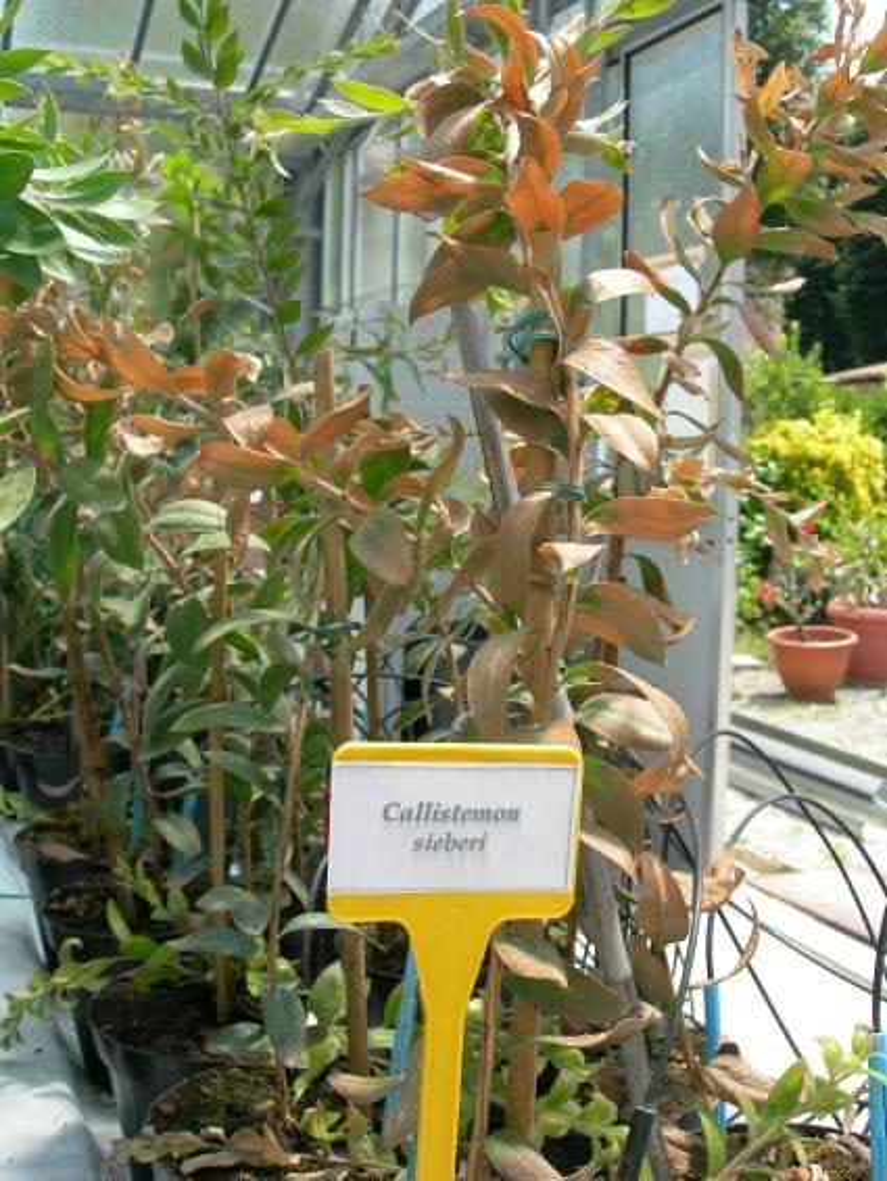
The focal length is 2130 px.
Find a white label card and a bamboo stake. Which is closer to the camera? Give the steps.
White label card: pixel (451, 827), depth ≈ 93.1 cm
Bamboo stake: pixel (341, 731), depth ≈ 120.1 cm
Compare the depths: 93.1 < 120.1
Closer to the camera: white label card
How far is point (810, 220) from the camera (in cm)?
110.8
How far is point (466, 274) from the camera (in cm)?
101.8
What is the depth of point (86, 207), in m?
1.148
